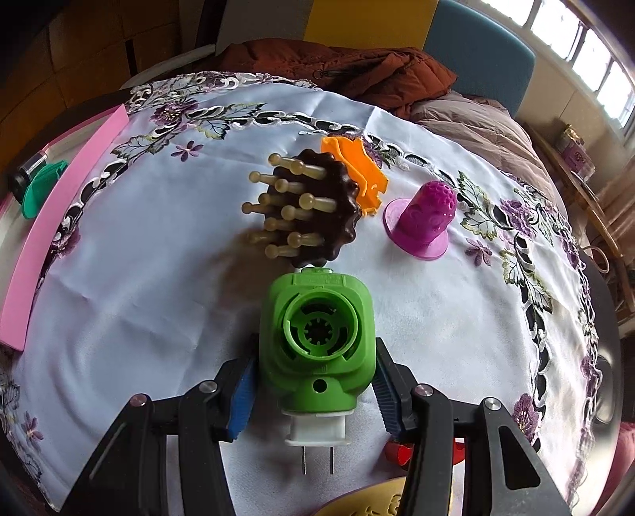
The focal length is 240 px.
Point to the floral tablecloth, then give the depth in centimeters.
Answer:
[139,278], 11.9 centimeters

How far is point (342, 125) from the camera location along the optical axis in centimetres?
22.2

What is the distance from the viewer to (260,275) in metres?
0.13

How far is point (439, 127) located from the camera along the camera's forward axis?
34.7cm

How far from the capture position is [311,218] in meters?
0.11

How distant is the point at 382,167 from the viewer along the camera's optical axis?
0.20 m

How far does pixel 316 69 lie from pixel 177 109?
1.128 feet

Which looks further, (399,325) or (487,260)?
(487,260)

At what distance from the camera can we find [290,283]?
101mm

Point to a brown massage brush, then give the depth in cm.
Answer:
(309,212), 10.7 cm

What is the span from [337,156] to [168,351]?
16.3 cm

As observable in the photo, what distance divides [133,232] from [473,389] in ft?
0.81

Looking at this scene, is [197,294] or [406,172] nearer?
[197,294]

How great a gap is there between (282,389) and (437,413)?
5.7 cm

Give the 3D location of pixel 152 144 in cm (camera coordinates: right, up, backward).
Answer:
(-16.7, 13.7, -18.2)

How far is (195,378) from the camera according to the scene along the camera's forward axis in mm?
103

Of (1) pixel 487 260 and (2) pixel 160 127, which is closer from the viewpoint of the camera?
(1) pixel 487 260

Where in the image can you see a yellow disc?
(365,500)

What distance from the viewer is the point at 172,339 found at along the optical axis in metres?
0.11

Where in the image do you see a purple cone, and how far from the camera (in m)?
[426,216], 0.146 m

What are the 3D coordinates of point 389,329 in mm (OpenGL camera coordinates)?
(42, -29, -132)
